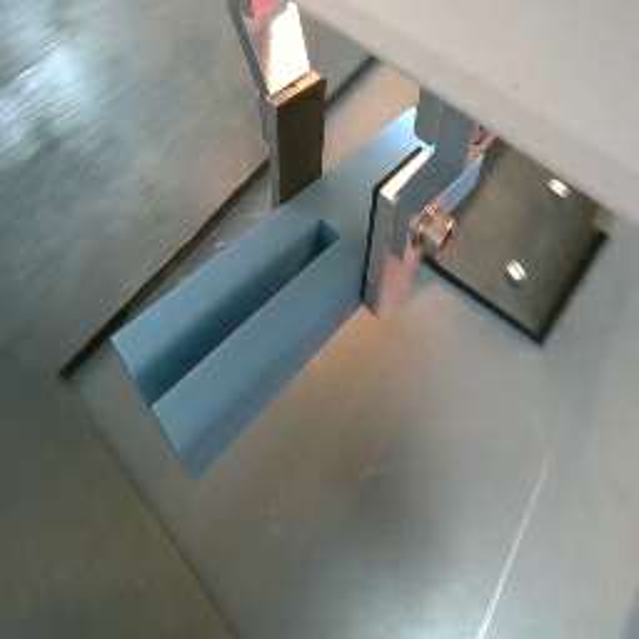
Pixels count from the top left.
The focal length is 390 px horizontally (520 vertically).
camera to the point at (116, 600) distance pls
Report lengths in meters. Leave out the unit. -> 0.162
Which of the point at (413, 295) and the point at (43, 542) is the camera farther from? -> point at (413, 295)
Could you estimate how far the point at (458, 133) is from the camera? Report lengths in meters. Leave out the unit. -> 0.101
